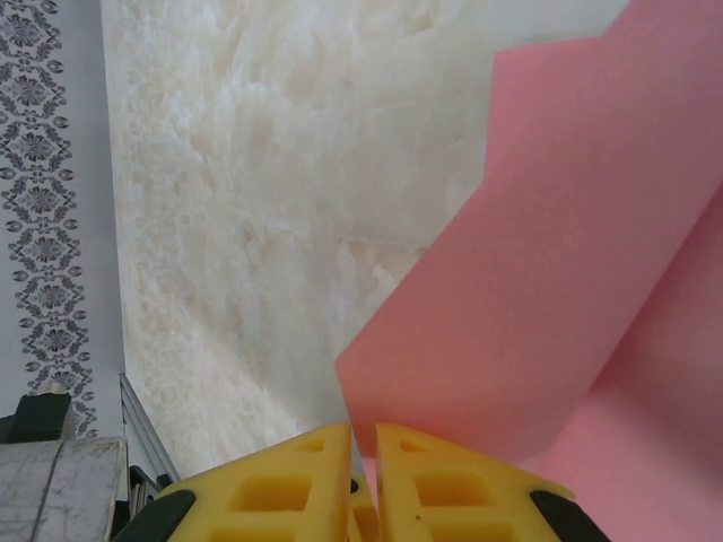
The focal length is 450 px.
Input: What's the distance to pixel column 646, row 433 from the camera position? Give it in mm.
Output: 91 mm
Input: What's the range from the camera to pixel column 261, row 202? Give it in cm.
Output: 21.9 cm
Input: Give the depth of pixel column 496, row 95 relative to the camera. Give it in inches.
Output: 4.4 in
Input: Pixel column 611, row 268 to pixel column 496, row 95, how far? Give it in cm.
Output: 5.2 cm
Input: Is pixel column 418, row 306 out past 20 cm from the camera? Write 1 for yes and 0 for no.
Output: 0
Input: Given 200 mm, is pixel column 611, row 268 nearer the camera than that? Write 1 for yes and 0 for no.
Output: 1
